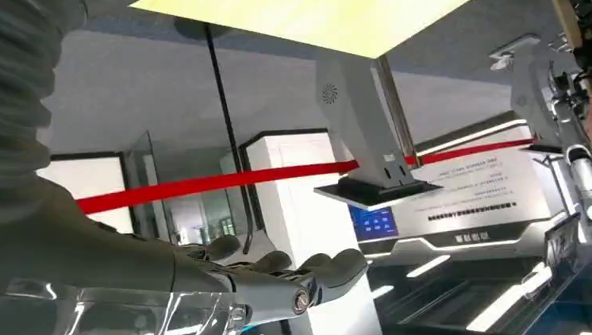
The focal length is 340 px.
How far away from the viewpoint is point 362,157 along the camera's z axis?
56.33 inches

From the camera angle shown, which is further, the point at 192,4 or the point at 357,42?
the point at 357,42

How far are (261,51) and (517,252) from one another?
691.8cm

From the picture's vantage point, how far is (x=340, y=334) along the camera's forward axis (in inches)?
140.65

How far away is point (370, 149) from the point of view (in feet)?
4.606

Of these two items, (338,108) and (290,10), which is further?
(338,108)

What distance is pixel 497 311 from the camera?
390.9 centimetres

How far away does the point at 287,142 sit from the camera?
384.8 centimetres

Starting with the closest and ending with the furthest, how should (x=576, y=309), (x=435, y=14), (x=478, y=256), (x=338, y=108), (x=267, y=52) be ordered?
(x=435, y=14)
(x=338, y=108)
(x=267, y=52)
(x=576, y=309)
(x=478, y=256)

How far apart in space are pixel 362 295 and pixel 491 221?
14.966 ft

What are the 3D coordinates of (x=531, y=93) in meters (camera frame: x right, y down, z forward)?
(1.964, -0.620, 2.949)

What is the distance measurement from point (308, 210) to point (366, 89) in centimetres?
245.0

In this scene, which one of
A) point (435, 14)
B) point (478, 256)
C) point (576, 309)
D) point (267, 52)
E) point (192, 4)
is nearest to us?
point (192, 4)

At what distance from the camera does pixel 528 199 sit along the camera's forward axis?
6611 mm

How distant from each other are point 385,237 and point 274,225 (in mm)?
5833

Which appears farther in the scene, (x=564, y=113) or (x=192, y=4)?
(x=564, y=113)

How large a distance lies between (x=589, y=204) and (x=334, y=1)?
1872 mm

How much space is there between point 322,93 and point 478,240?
23.162 ft

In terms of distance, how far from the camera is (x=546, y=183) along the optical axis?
21.219 ft

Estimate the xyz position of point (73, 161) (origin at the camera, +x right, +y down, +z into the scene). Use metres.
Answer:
(-2.001, -0.054, 2.982)

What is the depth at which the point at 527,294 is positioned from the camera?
13.646 ft

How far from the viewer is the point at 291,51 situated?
219.6 centimetres

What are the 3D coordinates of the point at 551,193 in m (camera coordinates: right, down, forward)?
(4.701, 0.478, 6.448)
